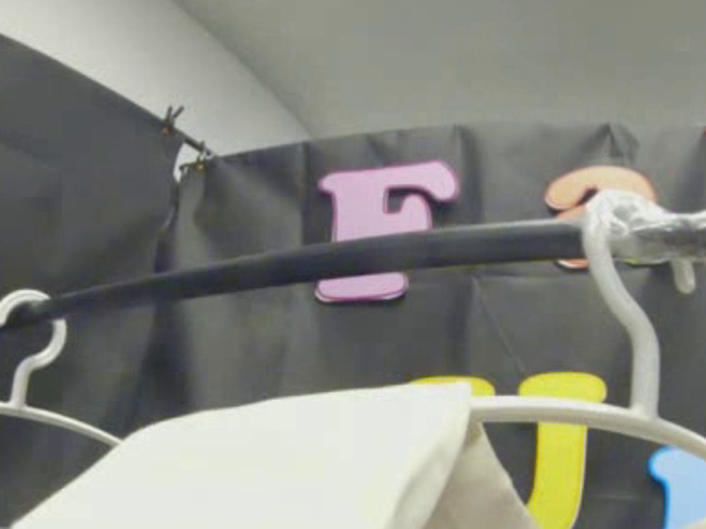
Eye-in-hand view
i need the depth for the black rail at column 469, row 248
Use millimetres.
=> About 243 millimetres
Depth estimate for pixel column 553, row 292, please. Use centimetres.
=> About 94.2 centimetres
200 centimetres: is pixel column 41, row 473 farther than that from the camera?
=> No
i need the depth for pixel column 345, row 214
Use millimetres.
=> About 1209 millimetres
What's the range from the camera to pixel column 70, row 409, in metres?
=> About 0.900 metres
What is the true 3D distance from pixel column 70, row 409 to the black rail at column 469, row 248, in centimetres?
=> About 89.9 centimetres
